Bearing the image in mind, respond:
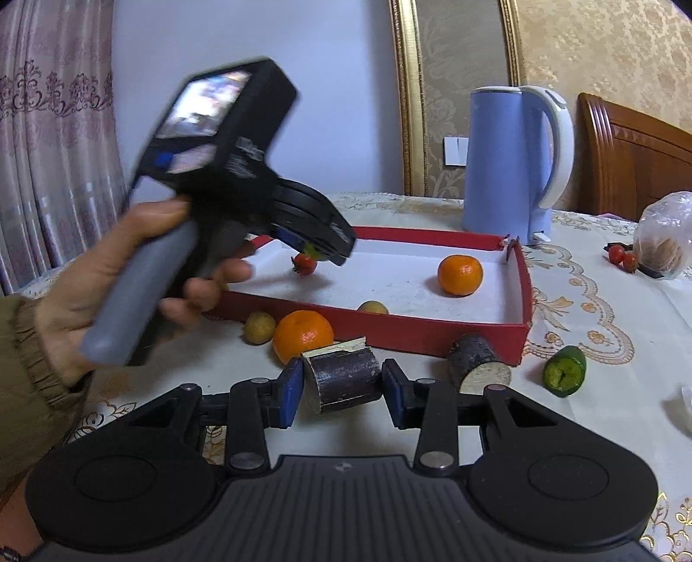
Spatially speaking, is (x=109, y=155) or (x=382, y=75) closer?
(x=382, y=75)

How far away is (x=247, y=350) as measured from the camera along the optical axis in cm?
25.1

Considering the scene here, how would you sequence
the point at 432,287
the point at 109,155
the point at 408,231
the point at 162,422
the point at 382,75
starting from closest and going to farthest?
the point at 162,422, the point at 432,287, the point at 408,231, the point at 382,75, the point at 109,155

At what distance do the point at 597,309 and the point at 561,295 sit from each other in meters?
0.044

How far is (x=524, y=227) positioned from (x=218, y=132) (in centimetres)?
41.8

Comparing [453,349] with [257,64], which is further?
[453,349]

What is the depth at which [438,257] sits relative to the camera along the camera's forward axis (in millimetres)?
377

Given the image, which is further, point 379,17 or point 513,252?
point 379,17

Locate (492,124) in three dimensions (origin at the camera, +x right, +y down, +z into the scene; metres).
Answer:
(0.208, -0.227, 0.372)

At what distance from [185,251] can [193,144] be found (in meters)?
0.057

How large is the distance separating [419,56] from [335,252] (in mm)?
880

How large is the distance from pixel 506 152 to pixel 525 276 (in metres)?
0.219

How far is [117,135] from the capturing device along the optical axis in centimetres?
108.8

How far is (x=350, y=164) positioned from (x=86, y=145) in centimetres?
114.7

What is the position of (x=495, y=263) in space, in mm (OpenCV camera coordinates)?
(180, -29, 351)

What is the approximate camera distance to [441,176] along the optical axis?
3.031ft

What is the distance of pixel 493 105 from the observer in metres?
0.360

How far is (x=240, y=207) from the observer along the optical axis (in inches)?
6.47

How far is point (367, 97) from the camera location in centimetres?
93.1

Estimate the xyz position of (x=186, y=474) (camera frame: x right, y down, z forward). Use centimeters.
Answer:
(-2.9, 3.5, 4.8)

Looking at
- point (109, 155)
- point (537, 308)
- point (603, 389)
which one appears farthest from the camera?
point (109, 155)

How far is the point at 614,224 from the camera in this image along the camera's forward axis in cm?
50.4

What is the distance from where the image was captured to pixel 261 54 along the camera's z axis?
0.904m
